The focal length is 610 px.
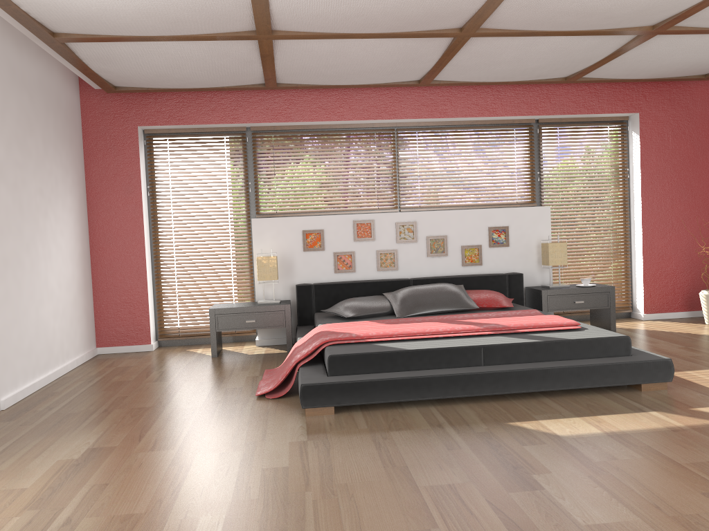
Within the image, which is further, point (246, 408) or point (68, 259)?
point (68, 259)

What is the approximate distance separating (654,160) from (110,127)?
17.5 ft

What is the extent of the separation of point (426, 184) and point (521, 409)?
3246 mm

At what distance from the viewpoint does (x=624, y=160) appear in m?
6.37

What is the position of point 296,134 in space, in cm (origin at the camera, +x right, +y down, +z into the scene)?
(-57, -130, 607)

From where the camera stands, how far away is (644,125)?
619 cm

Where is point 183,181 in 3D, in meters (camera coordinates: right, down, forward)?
(-1.67, -0.82, 5.98)

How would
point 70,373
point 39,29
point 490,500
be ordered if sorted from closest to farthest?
1. point 490,500
2. point 39,29
3. point 70,373

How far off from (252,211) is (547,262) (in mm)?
2871

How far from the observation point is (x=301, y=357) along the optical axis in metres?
3.87

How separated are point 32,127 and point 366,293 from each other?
9.93 ft

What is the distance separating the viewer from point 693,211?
6277mm

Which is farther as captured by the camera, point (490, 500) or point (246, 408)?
point (246, 408)

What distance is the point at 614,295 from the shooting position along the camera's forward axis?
18.6 ft

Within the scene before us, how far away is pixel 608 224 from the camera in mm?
6442

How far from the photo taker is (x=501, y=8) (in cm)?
383

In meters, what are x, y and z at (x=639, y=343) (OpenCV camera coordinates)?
(2.35, 0.64, 5.07)

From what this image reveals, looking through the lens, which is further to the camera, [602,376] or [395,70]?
[395,70]

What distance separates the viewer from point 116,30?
3861 mm

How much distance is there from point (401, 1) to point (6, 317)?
3.17 meters

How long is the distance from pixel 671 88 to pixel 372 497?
5.65 m

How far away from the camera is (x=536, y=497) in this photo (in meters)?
2.25

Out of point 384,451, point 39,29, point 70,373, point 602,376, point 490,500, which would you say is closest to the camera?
point 490,500
